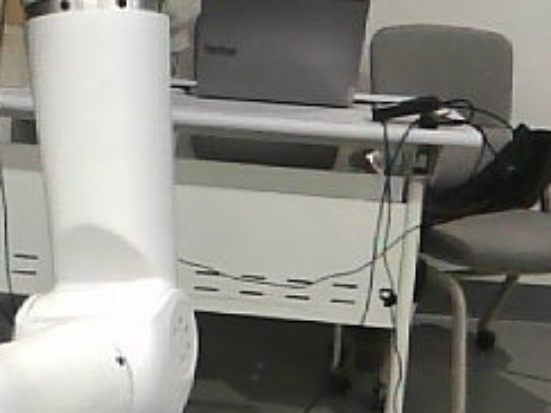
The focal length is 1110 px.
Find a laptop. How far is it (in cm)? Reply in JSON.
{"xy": [267, 46], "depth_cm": 230.4}
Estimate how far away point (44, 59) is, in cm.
61.8
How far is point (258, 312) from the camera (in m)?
2.40
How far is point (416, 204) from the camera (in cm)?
230.2
